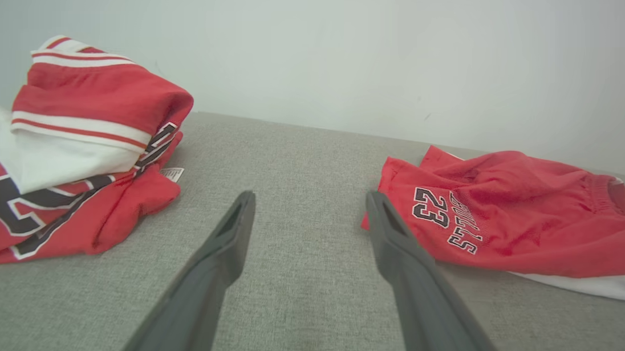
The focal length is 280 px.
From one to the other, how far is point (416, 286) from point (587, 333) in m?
0.236

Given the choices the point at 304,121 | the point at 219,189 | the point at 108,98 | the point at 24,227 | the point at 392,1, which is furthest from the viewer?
the point at 304,121

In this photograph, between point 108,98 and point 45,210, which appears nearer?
point 45,210

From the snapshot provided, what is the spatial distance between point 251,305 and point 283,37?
0.507 metres

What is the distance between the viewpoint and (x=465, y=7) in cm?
52.0

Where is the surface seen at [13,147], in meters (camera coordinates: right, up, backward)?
(-0.201, 0.019, -0.173)

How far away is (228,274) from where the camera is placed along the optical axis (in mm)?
83

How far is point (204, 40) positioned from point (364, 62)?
0.318m

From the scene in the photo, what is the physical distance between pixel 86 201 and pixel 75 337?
0.096 metres

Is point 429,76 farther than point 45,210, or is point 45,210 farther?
point 429,76

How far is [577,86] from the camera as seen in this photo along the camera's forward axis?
0.583m

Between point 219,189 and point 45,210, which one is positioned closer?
point 45,210

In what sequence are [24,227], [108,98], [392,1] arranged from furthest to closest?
[392,1] > [108,98] > [24,227]

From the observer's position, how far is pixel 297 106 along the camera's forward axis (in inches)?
23.83

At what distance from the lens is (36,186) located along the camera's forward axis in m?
0.170

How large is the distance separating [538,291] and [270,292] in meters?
0.217

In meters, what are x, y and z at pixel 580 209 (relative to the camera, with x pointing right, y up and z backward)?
(0.282, -0.036, -0.282)

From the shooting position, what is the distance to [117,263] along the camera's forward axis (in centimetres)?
18.9

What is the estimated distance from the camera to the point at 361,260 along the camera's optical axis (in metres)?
0.218

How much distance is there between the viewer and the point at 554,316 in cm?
20.0

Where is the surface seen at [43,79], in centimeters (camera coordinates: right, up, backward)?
(-20.3, 7.3, -19.9)

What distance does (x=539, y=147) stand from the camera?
25.48 inches

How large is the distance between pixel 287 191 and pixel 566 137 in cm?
72.2
